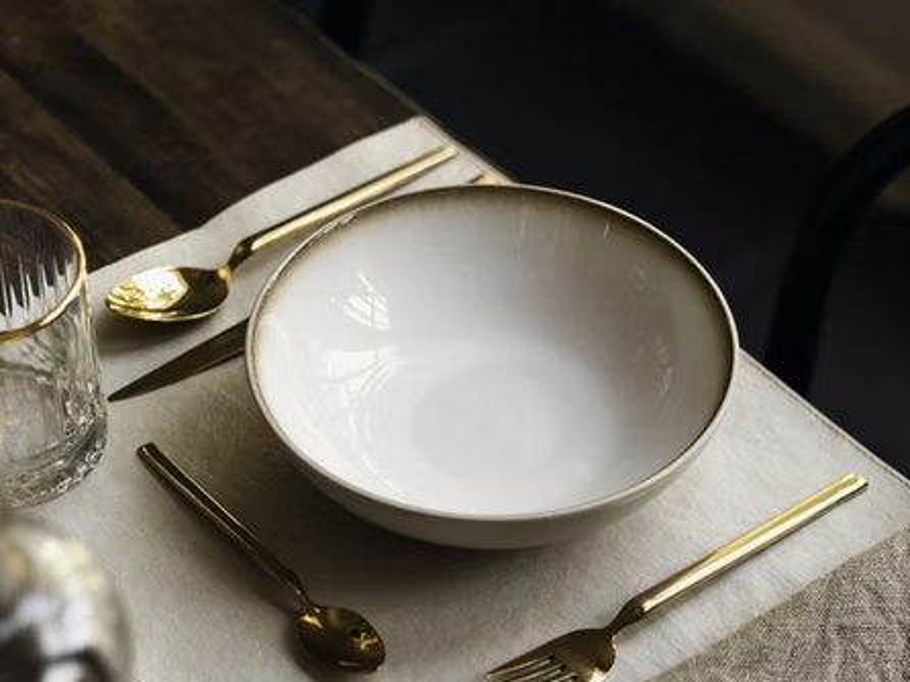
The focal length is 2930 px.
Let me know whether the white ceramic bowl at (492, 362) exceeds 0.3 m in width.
nope

